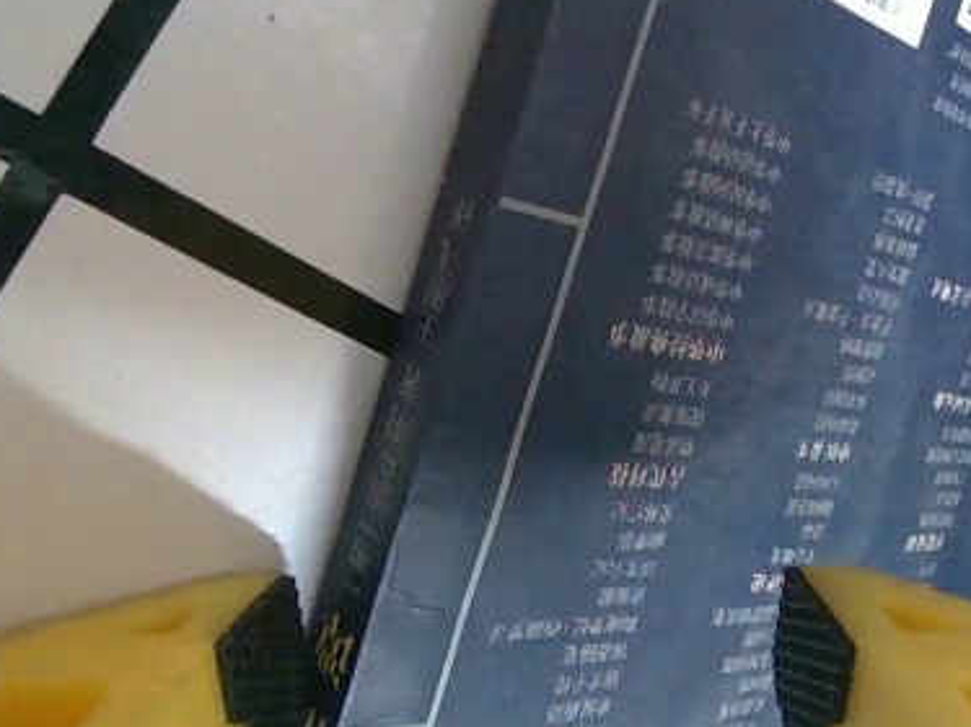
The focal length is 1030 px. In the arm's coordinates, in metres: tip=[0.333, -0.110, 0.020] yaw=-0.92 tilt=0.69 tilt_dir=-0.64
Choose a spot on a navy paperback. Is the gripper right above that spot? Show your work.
Navy paperback: pixel (809, 262)
Spot straight below the gripper: (512, 597)
Error right in the image ≈ 0.039 m
Error up in the image ≈ 0.026 m
Image right, in the arm's axes = (cos(yaw), sin(yaw)) = (cos(-0.92), sin(-0.92)) = (0.606, -0.796)
Image up, in the arm's axes = (-sin(yaw), cos(yaw)) = (0.796, 0.606)
Move = error right × image right + error up × image up = 0.039 × (0.606, -0.796) + 0.026 × (0.796, 0.606) = (0.044, -0.015) m
New position = tip + move = (0.333, -0.110) + (0.044, -0.015) = (0.377, -0.125) m
Length of the move = √(0.044² + (-0.015)²) = 0.046 m
Lined up (within 0.02 m)? 0.046 ≥ 0.02, so no
